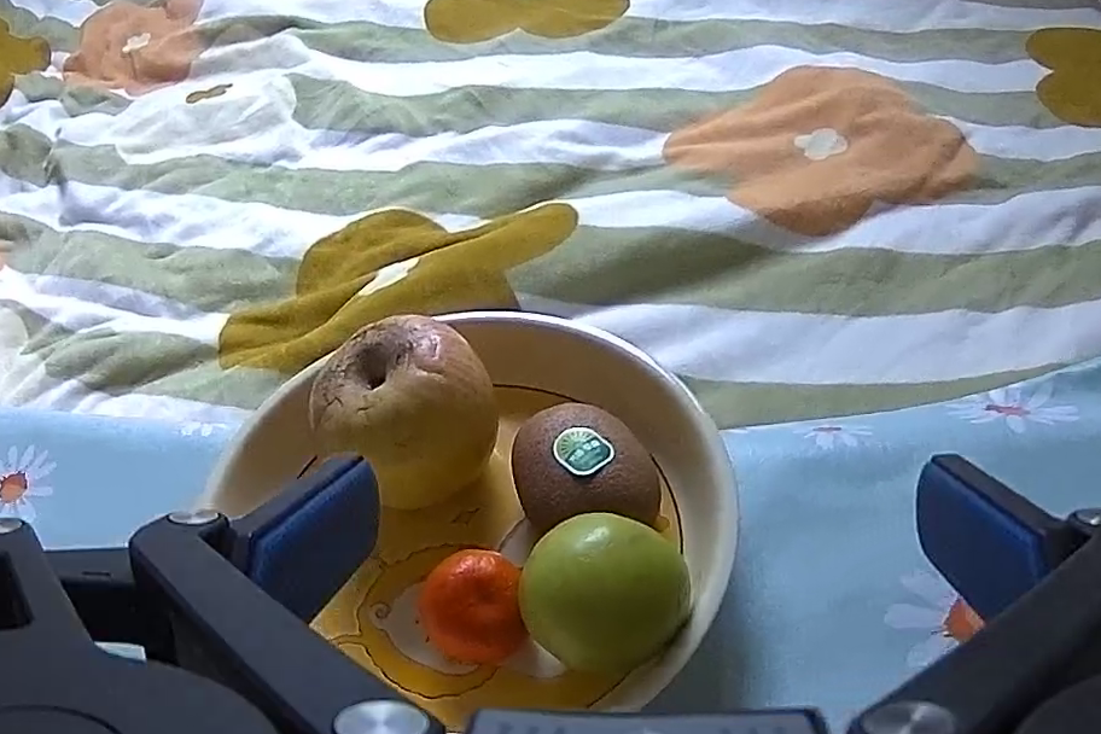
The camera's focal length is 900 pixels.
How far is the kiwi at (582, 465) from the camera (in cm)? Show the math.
Physical size ≈ 5.1 cm
Edges: (512, 470), (653, 461)
Size in pixels = √((653 - 512)² + (470 - 461)²) = 141 px
Distance = focal length · physical size / size in pixels = 900 · 5.1 / 141 = 32.6 cm
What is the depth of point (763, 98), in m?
0.915
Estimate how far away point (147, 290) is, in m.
0.757
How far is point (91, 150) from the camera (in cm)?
93.8
